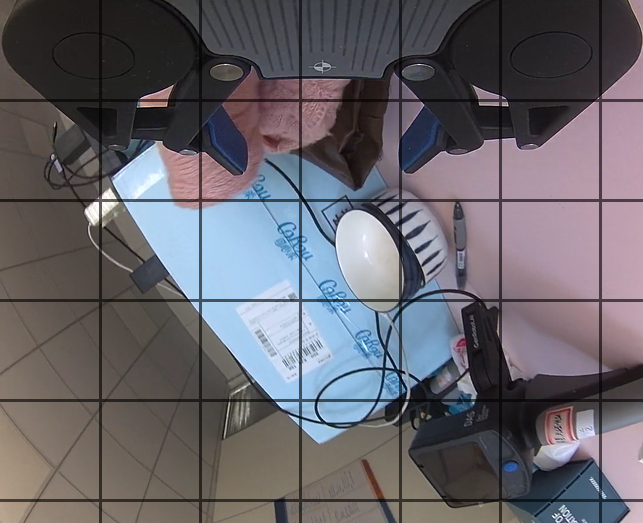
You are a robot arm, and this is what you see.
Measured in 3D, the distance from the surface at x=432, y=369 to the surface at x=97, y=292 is 3124 millimeters.
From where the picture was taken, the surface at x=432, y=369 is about 463 millimeters away.
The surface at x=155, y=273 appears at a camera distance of 447 millimeters.
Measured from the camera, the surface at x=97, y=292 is 2577 millimeters away.
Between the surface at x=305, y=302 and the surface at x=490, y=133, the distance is 337 millimeters.
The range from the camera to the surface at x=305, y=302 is 400 millimeters.
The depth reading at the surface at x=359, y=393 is 439 millimeters.
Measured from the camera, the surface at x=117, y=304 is 2822 millimeters away.
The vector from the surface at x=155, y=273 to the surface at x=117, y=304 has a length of 3016 millimeters.
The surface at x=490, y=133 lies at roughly 83 millimeters from the camera.
